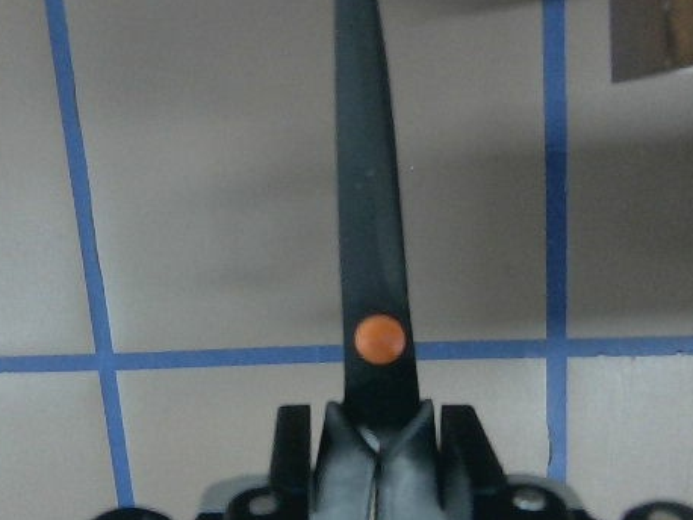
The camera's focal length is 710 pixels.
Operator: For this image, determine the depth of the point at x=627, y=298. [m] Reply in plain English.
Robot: The point at x=627, y=298 is at a depth of 0.335 meters.
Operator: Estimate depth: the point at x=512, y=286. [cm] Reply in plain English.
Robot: Along the camera's viewing axis, the point at x=512, y=286 is 33.8 centimeters out.
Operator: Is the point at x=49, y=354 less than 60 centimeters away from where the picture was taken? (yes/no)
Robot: yes
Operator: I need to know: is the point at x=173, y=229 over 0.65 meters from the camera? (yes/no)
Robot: no
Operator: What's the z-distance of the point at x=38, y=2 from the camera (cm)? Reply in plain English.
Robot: The point at x=38, y=2 has a depth from the camera of 32.5 centimeters.
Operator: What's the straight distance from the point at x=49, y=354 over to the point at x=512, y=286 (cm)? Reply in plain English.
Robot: The vector from the point at x=49, y=354 to the point at x=512, y=286 has a length of 23.9 centimeters.
